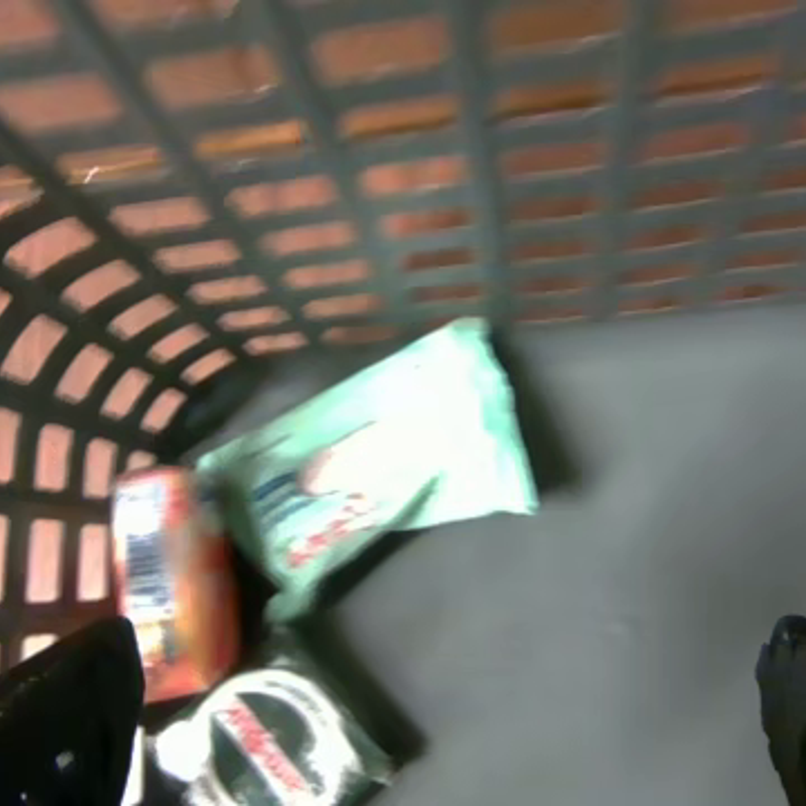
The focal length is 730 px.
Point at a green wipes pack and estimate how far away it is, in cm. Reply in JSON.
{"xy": [397, 455], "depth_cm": 25.5}
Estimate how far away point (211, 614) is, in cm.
24.2
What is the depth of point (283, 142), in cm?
17.4
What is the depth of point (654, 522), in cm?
27.6
